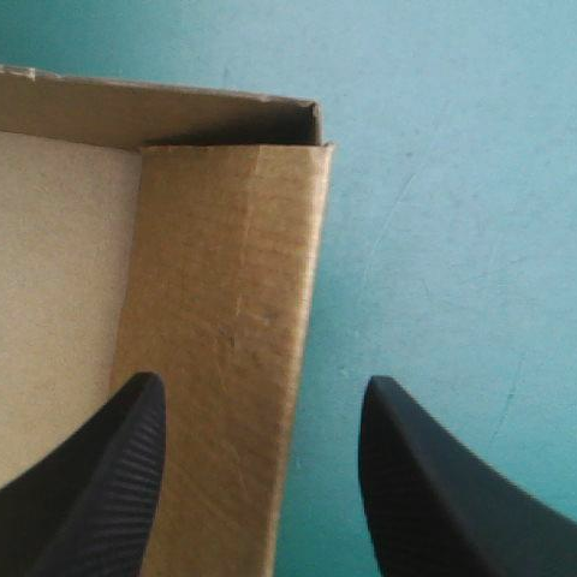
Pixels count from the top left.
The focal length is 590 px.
Looking at the image, is the brown cut-cardboard box at (82, 233) situated on the gripper's left or right? Use a full sentence.
In this image, the brown cut-cardboard box at (82, 233) sits on the gripper's left.

Still short of the brown cut-cardboard box at (82, 233) after the jaws advance 10 inches straight ahead? (Y/N)
N

